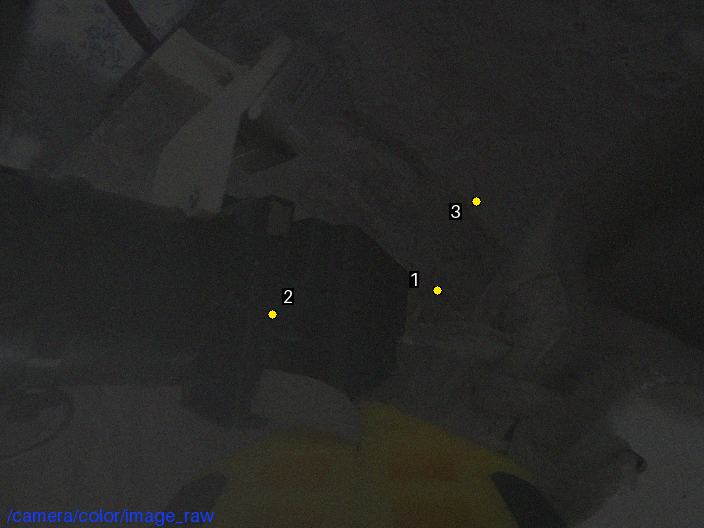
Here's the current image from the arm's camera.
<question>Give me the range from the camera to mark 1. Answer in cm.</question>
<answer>21 centimeters.</answer>
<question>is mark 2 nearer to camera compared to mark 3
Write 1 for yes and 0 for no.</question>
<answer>1</answer>
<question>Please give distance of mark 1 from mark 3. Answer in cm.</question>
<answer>5 centimeters.</answer>
